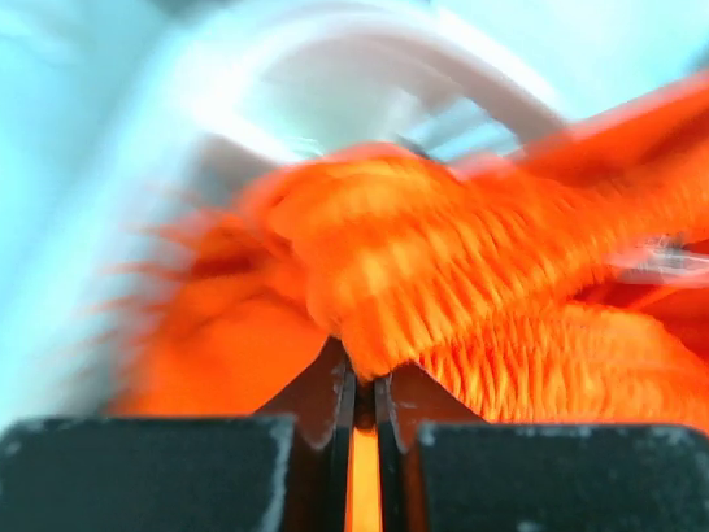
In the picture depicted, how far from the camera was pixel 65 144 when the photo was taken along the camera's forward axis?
0.337m

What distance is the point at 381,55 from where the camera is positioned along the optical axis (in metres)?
0.246

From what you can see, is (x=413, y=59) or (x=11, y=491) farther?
(x=413, y=59)

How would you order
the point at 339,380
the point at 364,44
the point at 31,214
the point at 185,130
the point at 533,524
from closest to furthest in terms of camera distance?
the point at 533,524, the point at 339,380, the point at 185,130, the point at 364,44, the point at 31,214

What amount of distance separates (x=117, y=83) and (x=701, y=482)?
385 mm

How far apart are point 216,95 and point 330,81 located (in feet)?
0.255

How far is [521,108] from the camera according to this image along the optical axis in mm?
254

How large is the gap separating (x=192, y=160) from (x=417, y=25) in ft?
0.381

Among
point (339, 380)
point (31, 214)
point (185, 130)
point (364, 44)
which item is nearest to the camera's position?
point (339, 380)

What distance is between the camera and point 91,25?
336 millimetres

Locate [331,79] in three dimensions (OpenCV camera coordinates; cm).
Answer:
(-1.2, -9.7, 26.4)

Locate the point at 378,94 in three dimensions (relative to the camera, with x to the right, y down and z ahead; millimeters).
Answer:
(13, -94, 276)

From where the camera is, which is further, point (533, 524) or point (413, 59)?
point (413, 59)

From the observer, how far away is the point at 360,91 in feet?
0.905

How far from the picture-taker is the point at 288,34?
21.2 cm

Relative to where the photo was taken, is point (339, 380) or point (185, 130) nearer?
point (339, 380)

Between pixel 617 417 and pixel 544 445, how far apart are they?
0.549 feet

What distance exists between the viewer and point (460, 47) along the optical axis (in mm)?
234

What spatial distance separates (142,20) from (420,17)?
8.45 inches

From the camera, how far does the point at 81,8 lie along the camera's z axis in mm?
334

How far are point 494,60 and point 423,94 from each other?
0.044 meters

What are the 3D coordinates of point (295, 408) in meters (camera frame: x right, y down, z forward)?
(-0.010, 0.023, 0.083)

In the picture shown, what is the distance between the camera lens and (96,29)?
337 millimetres
